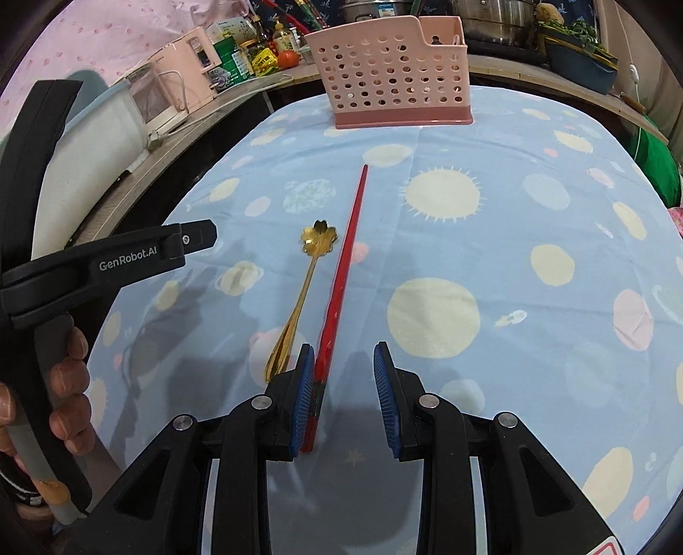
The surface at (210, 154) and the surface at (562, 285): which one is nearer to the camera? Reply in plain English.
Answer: The surface at (562, 285) is closer.
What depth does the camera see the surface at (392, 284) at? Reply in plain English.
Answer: Maybe 0.161 metres.
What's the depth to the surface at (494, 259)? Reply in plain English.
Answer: 0.150 metres or so.
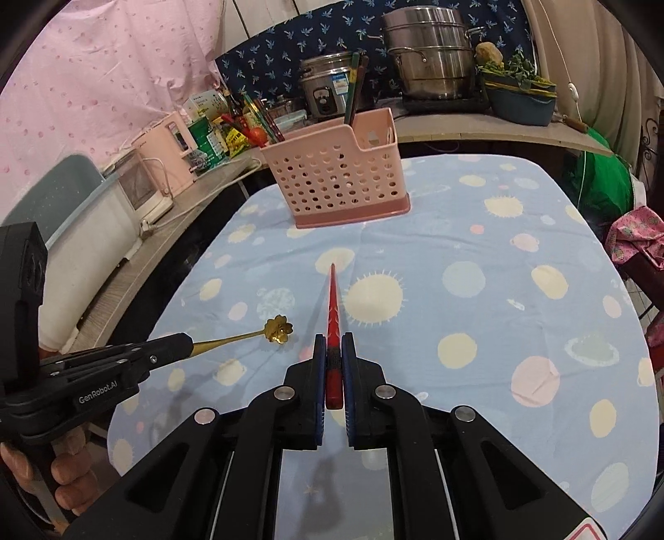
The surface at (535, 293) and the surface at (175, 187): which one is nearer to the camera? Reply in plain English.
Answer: The surface at (535, 293) is closer.
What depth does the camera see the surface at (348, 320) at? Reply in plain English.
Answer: Maybe 0.258 metres.
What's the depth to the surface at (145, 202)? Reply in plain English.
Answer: 0.536 metres or so.
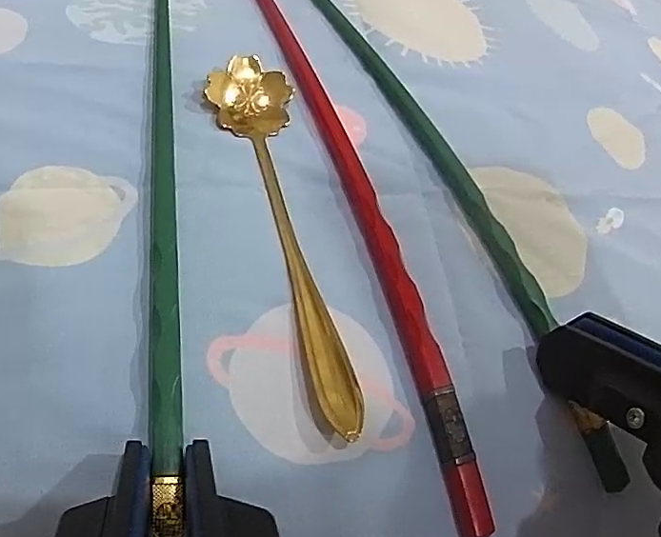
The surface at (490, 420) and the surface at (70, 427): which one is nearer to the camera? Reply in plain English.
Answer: The surface at (70, 427) is closer.
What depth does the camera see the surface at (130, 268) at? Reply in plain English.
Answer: Maybe 0.142 metres.
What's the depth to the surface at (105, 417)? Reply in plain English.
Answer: 0.122 metres or so.
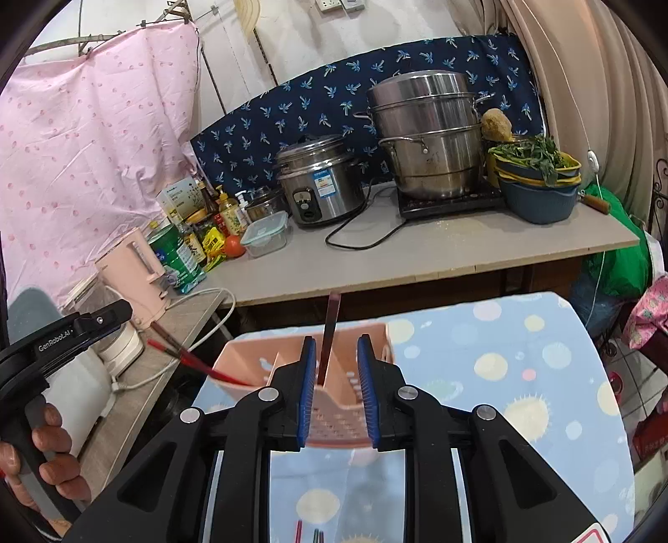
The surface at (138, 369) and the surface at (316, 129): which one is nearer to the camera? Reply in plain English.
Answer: The surface at (138, 369) is closer.
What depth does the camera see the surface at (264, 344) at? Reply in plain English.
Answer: Maybe 0.272 metres.
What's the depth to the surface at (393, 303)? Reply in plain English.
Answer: 0.598 metres or so.
